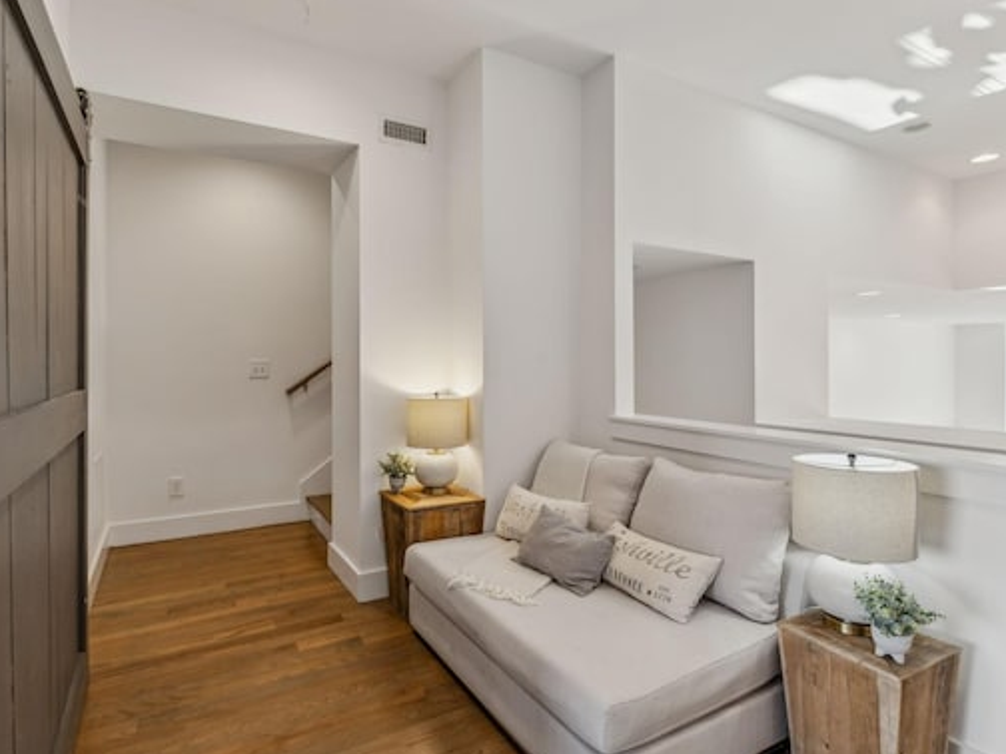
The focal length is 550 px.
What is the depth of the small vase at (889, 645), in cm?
162.8
